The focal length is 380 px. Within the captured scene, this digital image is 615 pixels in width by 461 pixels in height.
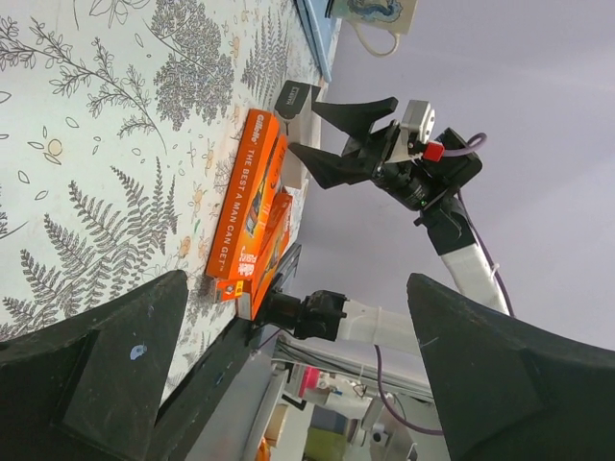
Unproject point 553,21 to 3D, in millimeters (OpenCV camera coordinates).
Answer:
(507, -424, 744)

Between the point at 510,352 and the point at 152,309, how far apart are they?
0.316 ft

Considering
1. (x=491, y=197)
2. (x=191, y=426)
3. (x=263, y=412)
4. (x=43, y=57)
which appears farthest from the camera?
(x=263, y=412)

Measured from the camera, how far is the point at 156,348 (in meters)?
0.118

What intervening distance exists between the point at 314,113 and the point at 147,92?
0.346 metres

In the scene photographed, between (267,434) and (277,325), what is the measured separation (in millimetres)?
485

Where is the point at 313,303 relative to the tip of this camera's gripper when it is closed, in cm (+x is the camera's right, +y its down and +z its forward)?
(2.6, 10.6, 52.8)

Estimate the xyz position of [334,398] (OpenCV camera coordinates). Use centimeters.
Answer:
(16.8, 78.8, 180.3)

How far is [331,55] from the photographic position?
76.5cm

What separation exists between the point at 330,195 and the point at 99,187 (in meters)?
0.752

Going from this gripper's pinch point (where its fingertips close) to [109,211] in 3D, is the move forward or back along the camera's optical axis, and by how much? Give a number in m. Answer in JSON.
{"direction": "forward", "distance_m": 0.059}

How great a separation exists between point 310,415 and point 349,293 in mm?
2323

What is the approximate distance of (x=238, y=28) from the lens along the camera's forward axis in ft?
1.019

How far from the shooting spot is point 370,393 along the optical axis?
1.041 metres

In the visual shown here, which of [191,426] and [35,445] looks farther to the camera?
[191,426]

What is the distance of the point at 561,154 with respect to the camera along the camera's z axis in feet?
2.624

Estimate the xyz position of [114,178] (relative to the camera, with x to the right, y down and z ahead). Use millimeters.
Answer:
(-102, -31, 206)

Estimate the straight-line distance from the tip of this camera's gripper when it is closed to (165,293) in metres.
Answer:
0.049

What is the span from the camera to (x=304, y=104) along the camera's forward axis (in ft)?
1.557

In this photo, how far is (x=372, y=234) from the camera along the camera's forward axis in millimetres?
933

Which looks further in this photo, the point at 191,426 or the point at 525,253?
the point at 525,253

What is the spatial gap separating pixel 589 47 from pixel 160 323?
966mm

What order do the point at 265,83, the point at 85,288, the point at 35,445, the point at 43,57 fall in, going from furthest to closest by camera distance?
1. the point at 265,83
2. the point at 85,288
3. the point at 43,57
4. the point at 35,445

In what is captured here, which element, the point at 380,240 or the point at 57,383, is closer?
the point at 57,383

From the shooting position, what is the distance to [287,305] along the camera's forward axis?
685 millimetres

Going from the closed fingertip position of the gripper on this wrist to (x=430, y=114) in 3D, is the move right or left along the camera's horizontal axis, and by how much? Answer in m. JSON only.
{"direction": "right", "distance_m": 0.149}

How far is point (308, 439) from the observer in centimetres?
305.9
